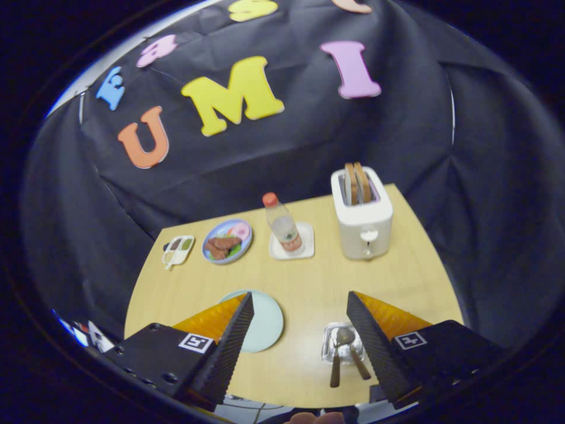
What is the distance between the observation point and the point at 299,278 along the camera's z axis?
45.7 centimetres

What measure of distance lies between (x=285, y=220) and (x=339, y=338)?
32.4cm

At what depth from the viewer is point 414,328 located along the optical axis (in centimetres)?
6.4

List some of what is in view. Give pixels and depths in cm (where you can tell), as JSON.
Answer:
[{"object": "white toaster", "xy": [362, 221], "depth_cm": 34.6}, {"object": "wire cutlery holder", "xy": [327, 353]}, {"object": "bottle", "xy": [283, 227], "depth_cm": 43.0}, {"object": "wooden table", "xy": [306, 277], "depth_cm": 45.6}, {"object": "pale blue plate", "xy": [265, 321], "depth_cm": 37.4}, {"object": "small white sauce dish", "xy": [178, 249], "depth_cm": 68.3}]

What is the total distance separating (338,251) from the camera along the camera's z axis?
1.611ft

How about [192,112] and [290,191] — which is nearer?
[192,112]

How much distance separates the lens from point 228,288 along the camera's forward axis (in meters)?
0.491

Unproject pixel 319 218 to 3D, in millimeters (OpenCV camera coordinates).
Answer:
(123, 24, 630)

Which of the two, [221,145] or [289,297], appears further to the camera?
[221,145]

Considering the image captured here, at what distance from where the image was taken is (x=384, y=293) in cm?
34.4

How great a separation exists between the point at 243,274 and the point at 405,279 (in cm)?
43.8

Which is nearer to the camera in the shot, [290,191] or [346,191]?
[346,191]

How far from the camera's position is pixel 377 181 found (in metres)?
0.407

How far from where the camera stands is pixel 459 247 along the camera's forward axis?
0.567 metres

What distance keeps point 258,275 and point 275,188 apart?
1.477 ft

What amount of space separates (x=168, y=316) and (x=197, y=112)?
0.846 m

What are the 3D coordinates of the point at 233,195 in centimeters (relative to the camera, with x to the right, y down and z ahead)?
(-22.8, -8.9, 85.5)

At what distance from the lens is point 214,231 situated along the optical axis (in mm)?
687
